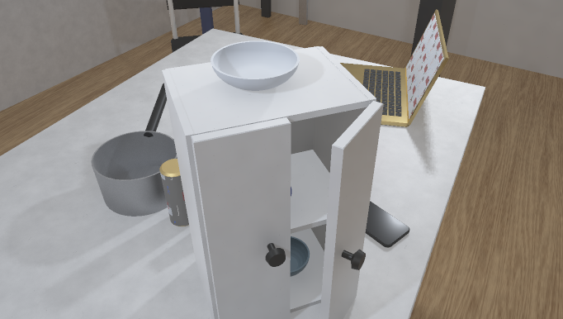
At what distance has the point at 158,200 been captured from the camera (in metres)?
0.96

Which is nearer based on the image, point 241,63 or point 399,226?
point 241,63

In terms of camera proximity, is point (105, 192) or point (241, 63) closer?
point (241, 63)

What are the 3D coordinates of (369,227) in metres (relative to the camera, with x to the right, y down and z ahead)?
(0.173, 0.134, 0.919)

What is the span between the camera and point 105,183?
3.041 ft

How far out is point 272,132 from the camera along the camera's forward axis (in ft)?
1.75

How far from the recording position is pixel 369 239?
90.5 cm

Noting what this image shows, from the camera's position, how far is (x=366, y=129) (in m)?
0.54

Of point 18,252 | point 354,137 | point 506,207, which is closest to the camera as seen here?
point 354,137

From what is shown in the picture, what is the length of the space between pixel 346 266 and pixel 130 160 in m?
0.60

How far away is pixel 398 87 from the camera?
4.478ft

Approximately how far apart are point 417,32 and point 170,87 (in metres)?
2.21

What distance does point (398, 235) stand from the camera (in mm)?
900

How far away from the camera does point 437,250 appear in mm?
2119

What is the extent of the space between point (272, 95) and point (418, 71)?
32.43 inches

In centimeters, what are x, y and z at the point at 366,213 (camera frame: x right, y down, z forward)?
(12.1, 7.7, 66.9)

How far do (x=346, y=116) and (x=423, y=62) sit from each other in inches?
28.02
